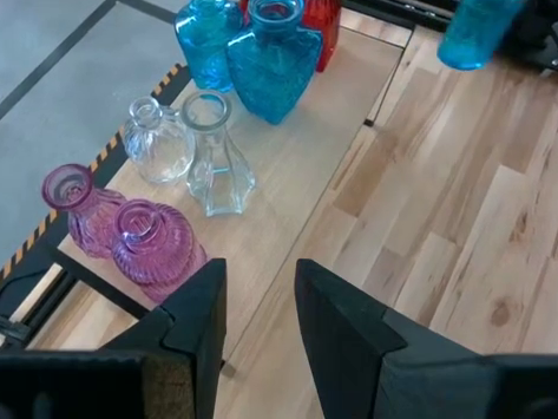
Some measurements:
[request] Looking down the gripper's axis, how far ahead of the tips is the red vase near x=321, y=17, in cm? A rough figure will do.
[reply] The remaining forward travel before the fingers are even with the red vase near x=321, y=17 is 33cm.
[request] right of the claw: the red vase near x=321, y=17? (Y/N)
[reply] Y.
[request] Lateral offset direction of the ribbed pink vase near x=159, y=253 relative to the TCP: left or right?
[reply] The ribbed pink vase near x=159, y=253 is positioned to the gripper's left.
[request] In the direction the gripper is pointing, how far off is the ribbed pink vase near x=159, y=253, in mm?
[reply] The remaining forward travel before the fingers are even with the ribbed pink vase near x=159, y=253 is 134mm.
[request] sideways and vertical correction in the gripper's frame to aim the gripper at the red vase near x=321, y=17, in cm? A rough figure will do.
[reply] In the gripper frame, pointing the fingers straight at the red vase near x=321, y=17 calls for a shift of 8cm right and 11cm up.
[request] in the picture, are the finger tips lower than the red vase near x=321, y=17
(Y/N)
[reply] Y.
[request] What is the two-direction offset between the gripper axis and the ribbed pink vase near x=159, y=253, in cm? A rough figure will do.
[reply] To line the gripper up with the ribbed pink vase near x=159, y=253 in its own frame, it should move 6cm left and 6cm down.
